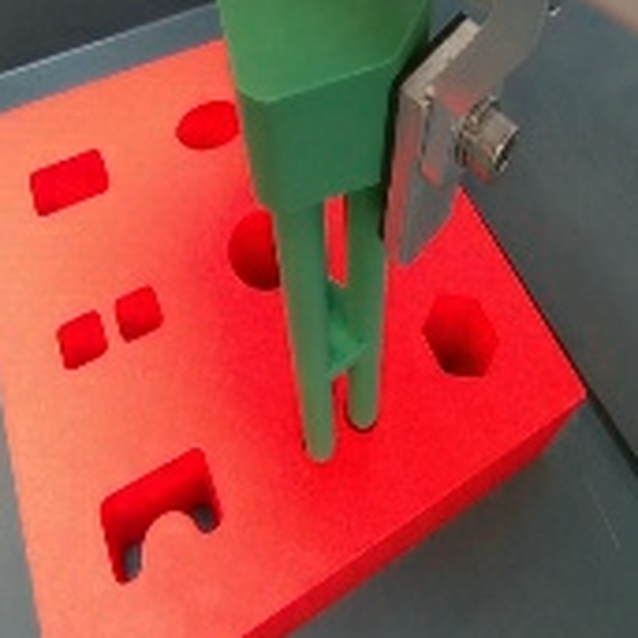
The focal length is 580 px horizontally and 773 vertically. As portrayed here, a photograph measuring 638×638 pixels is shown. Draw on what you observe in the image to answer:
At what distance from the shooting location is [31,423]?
232 millimetres

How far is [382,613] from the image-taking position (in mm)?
266

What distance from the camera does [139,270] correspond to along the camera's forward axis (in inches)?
10.46

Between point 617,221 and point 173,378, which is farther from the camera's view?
point 617,221

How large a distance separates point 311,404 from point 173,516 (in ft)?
0.21

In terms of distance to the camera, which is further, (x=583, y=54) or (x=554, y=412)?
(x=583, y=54)

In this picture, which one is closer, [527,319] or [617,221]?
[527,319]

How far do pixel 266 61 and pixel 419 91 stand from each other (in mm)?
30

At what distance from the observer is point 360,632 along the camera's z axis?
10.31 inches

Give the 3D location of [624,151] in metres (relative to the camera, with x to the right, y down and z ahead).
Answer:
(0.164, -0.068, 0.308)

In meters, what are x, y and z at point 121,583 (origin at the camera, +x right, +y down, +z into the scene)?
(-0.071, 0.071, 0.213)

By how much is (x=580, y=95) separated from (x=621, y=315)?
0.314 feet

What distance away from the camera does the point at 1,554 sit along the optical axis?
260mm

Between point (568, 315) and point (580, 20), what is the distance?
127 mm

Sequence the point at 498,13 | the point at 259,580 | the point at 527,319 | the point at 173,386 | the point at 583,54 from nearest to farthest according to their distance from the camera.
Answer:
the point at 498,13, the point at 259,580, the point at 173,386, the point at 527,319, the point at 583,54

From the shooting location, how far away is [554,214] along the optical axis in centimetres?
33.0

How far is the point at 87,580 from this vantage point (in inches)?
8.32

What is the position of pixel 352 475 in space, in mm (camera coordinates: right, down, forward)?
(13, 47, 237)

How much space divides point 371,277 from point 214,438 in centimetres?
9.4

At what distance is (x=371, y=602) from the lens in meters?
0.27

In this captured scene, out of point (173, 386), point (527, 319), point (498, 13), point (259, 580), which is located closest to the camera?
point (498, 13)

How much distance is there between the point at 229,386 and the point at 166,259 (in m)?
0.06

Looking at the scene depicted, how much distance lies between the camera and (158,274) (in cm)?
26.6
